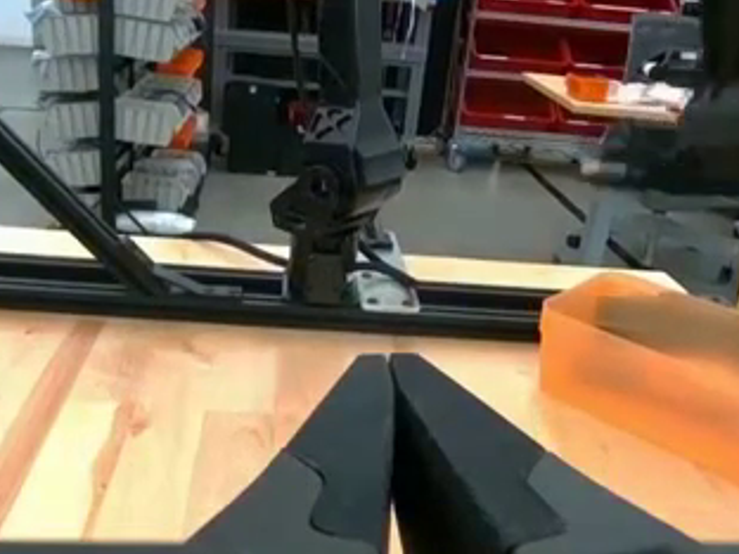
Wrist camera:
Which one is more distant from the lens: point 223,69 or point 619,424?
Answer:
Point 223,69.
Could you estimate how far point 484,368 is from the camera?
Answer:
60.5 cm.
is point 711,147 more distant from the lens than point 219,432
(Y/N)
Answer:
N.
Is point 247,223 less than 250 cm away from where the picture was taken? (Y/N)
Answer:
N.
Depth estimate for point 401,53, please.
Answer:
389.2 cm.
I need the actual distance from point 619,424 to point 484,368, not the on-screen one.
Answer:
10.6 cm.
